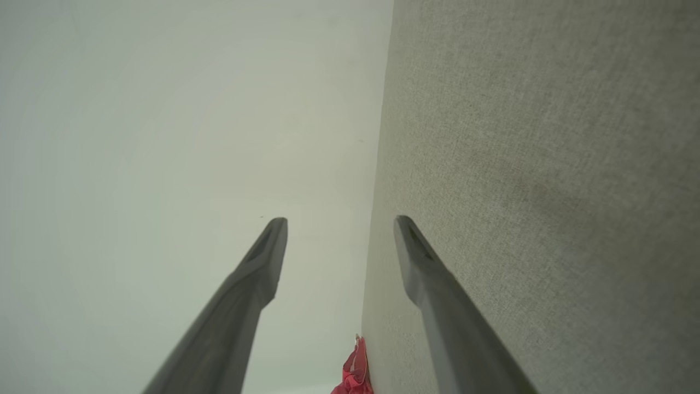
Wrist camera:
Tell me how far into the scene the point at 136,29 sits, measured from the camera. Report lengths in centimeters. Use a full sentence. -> Looking through the camera, the point at 136,29 is about 41.5 cm away.
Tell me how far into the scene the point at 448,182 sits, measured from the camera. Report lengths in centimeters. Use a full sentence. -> Looking through the camera, the point at 448,182 is about 20.3 cm away.
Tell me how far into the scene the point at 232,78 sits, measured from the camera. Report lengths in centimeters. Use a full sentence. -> Looking through the camera, the point at 232,78 is about 47.8 cm away.
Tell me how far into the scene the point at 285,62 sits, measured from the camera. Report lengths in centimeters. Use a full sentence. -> Looking through the camera, the point at 285,62 is about 48.9 cm away.
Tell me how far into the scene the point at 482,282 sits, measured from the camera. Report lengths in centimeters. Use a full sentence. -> Looking through the camera, the point at 482,282 is about 17.4 cm away.
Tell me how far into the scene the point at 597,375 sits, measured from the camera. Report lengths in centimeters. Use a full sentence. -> Looking through the camera, the point at 597,375 is about 11.0 cm away.
